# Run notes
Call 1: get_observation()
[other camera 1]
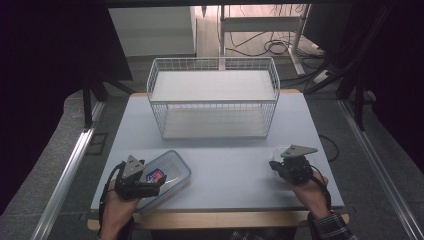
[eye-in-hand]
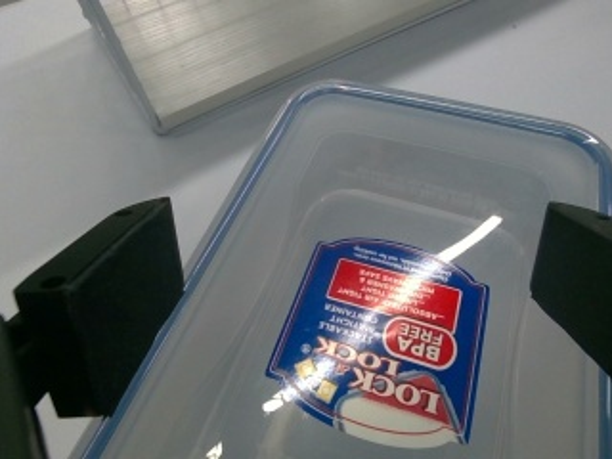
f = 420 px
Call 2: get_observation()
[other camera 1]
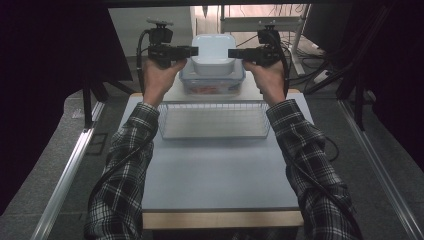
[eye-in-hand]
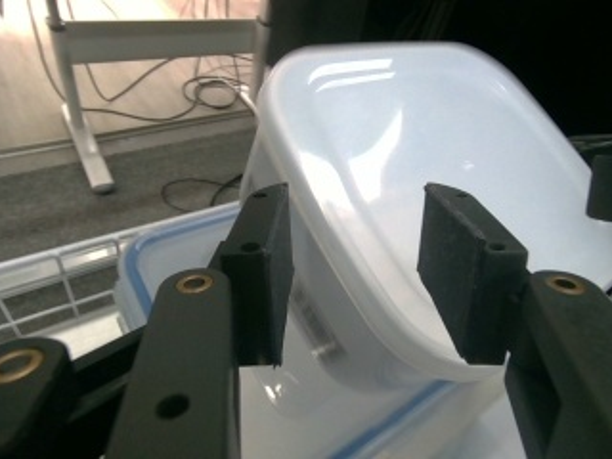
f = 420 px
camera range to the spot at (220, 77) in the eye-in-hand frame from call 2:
2.09 m
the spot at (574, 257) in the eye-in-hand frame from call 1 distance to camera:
0.09 m
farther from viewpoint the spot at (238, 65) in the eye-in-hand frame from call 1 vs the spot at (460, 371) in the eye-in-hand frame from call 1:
The spot at (238, 65) in the eye-in-hand frame from call 1
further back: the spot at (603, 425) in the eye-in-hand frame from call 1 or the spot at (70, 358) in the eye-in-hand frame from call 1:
The spot at (603, 425) in the eye-in-hand frame from call 1
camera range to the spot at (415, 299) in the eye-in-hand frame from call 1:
0.11 m
